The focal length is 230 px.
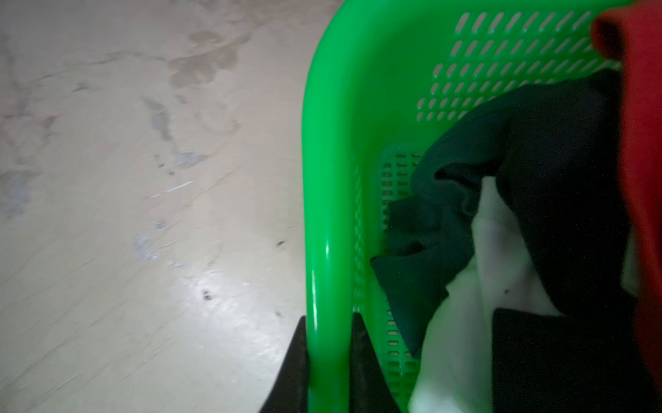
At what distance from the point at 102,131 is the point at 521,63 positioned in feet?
0.974

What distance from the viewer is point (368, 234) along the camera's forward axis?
17.3 centimetres

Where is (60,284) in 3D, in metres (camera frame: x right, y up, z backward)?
(-0.206, -0.058, -0.179)

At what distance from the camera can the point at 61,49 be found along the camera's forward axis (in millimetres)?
198

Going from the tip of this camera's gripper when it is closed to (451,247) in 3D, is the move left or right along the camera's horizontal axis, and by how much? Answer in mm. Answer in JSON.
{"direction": "right", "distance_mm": 75}

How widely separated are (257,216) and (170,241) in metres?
0.070

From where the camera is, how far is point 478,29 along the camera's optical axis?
0.108 m

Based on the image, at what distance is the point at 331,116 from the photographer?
0.078 m

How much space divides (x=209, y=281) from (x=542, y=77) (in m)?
0.249

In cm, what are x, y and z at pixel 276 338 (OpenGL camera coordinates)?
(-3.8, -9.4, -17.3)

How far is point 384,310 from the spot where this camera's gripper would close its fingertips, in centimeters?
8.7

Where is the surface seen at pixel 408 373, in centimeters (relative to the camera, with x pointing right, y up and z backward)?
(5.7, -11.0, -16.1)

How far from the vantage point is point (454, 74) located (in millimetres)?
129

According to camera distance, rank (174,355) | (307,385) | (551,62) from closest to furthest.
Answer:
(307,385) → (551,62) → (174,355)

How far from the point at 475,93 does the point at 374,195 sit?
86 millimetres

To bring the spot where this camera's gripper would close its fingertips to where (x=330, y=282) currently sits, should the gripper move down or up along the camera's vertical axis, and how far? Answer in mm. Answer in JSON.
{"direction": "up", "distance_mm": 28}

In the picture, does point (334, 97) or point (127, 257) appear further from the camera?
point (127, 257)

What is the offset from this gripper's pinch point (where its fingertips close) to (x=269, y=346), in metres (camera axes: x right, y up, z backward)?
(-0.042, -0.048, -0.078)

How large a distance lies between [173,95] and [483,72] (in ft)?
0.735

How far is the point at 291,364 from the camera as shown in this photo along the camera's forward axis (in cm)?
6.5

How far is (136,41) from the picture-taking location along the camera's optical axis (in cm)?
19.7

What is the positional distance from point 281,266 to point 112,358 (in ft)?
0.461

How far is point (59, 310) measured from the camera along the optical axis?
0.580 feet

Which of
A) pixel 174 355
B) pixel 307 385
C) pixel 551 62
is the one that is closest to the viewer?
pixel 307 385

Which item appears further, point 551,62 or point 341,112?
point 551,62

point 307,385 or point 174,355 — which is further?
point 174,355

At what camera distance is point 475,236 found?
0.113 meters
